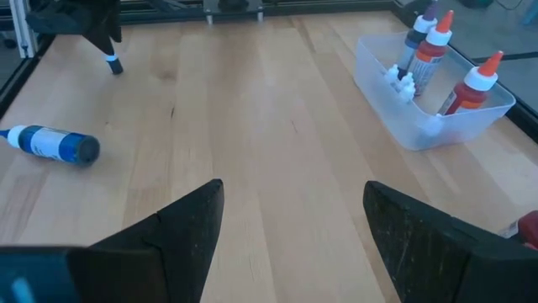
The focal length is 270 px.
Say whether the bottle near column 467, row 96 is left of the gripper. No
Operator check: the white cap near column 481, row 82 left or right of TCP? Right
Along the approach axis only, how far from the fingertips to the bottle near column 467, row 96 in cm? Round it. 22 cm
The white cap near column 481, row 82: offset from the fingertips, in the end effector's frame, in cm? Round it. Right 23 cm, up 2 cm, forward 21 cm
